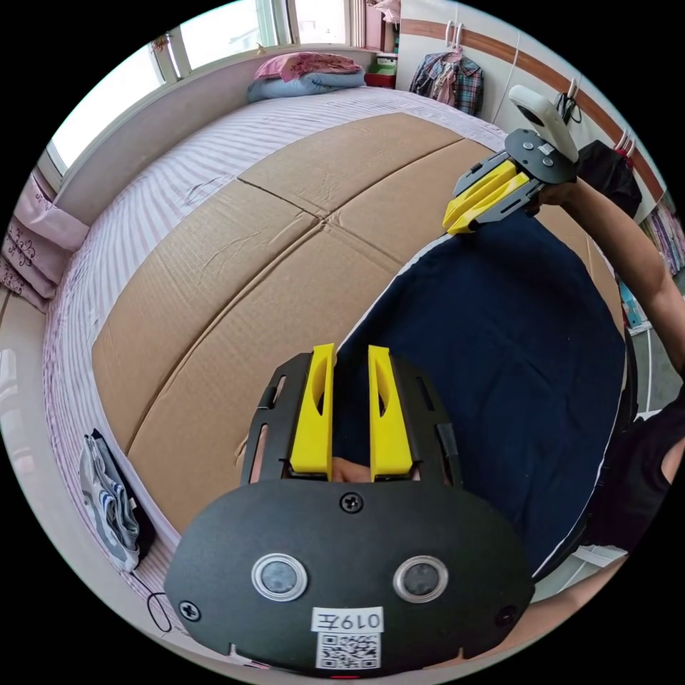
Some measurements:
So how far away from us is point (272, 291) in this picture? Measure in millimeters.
Maybe 433 mm.
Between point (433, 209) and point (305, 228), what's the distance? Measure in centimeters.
roughly 40 cm
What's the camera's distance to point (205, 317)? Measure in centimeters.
About 42 cm.
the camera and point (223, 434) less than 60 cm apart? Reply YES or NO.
YES
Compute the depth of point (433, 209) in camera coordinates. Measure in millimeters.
Depth: 503 mm.
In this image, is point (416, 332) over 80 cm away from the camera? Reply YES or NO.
NO
